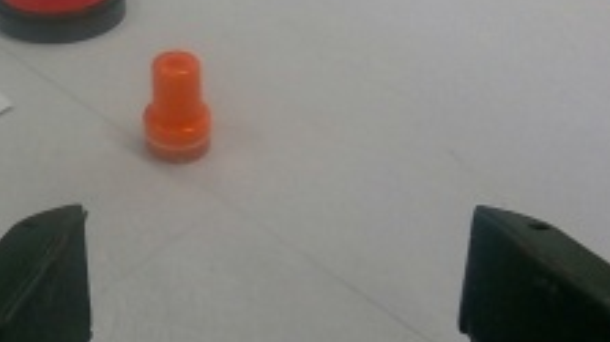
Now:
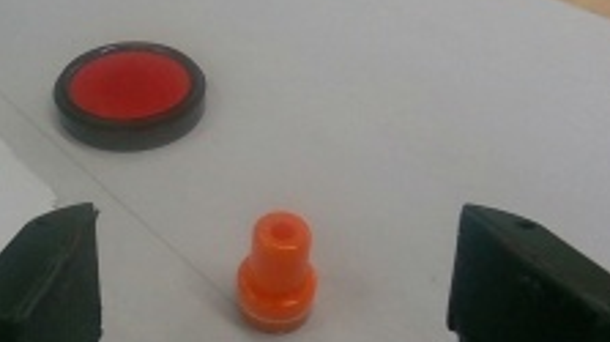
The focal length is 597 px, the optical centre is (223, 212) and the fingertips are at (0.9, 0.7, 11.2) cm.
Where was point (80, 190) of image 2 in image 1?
[11, 72]
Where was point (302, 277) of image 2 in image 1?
[196, 108]
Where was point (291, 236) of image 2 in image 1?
[182, 66]
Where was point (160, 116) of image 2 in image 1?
[82, 11]
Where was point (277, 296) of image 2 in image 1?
[175, 125]
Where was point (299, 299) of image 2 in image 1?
[195, 127]
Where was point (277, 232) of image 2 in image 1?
[170, 63]
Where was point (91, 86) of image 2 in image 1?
out of view
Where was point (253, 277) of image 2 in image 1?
[154, 112]
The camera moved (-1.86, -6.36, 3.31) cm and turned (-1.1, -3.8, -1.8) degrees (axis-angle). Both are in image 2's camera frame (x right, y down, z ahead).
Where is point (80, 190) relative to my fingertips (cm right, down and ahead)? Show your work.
Same point in image 1: (11, 72)
Lens distortion: small
Corrected for the turn = (11, 72) rotated by (1.1, 3.8, 1.8) degrees = (58, 57)
Disparity in y = 57 − 190 = -133 px
Pixels from centre = 57 − 212 = -155 px
Depth = (focal length × move down − pixels from centre × move ahead) / disparity = (597 × (-6.36) − (-155) × 3.31) / (-133) = (-3796.92 − (-513.05)) / (-133) = -3283.87 / (-133) = 24.7 cm
Right of the camera = (x − centre x) × depth / focal length = (80 − 223) × 24.7 / 597 = -5.9 cm
Down from the camera = (y − centre y) × depth / focal length = (190 − 212) × 24.7 / 597 = -0.9 cm
Offset = (right, down, depth) − fingertips = (-5.9, -0.9, 24.7) − (0.9, 0.7, 11.2) = (-6.8, -1.6, 13.5) cm
Between the fingers? no
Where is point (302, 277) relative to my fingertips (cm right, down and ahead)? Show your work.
Same point in image 1: (196, 108)
Lens distortion: small
Corrected for the turn = (196, 108) rotated by (1.1, 3.8, 1.8) degrees = (239, 96)
Disparity in y = 96 − 277 = -181 px
Pixels from centre = 96 − 212 = -116 px
Depth = (focal length × move down − pixels from centre × move ahead) / disparity = (597 × (-6.36) − (-116) × 3.31) / (-181) = (-3796.92 − (-383.96)) / (-181) = -3412.96 / (-181) = 18.9 cm
Right of the camera = (x − centre x) × depth / focal length = (302 − 223) × 18.9 / 597 = 2.5 cm
Down from the camera = (y − centre y) × depth / focal length = (277 − 212) × 18.9 / 597 = 2.1 cm
Offset = (right, down, depth) − fingertips = (2.5, 2.1, 18.9) − (0.9, 0.7, 11.2) = (1.6, 1.4, 7.7) cm
Between the fingers? no
